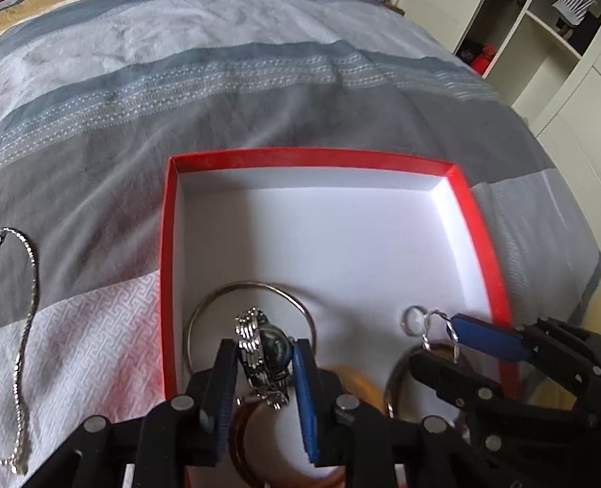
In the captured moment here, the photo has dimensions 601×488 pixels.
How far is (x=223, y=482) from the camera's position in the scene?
0.11 m

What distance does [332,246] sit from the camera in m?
0.19

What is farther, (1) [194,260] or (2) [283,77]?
(2) [283,77]

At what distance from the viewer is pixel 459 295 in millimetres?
194

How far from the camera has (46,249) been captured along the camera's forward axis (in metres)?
0.14

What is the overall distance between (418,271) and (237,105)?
0.20 m

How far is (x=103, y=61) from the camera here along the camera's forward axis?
248mm

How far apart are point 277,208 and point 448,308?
14.0 centimetres

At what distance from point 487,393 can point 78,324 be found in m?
0.21

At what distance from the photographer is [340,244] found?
19.0 cm

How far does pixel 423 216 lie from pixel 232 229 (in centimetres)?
14.5

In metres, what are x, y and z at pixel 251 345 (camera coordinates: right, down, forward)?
(-0.018, 0.039, 0.107)

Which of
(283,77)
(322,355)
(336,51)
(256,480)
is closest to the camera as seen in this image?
(256,480)

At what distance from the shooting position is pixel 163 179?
0.18m

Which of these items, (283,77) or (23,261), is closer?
(23,261)

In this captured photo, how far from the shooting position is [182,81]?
9.39 inches

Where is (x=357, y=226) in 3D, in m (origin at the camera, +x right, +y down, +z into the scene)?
(0.039, -0.013, 0.199)

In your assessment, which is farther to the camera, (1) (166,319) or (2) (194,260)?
(2) (194,260)

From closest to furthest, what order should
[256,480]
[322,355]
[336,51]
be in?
[256,480] → [322,355] → [336,51]

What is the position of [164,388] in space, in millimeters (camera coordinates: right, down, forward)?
(-56, 60, 102)

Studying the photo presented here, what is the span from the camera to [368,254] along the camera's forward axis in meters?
0.19

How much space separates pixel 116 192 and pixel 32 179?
0.09 metres

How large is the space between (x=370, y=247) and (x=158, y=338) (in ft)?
0.47
